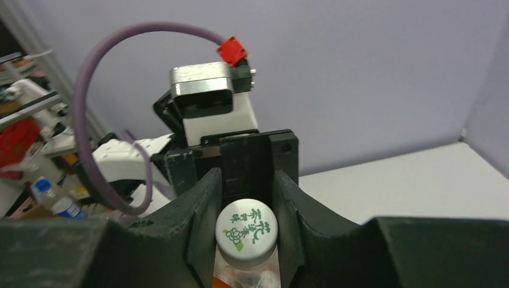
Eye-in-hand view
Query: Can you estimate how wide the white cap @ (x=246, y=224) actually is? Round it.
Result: 3 cm
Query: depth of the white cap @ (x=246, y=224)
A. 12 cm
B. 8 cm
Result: A
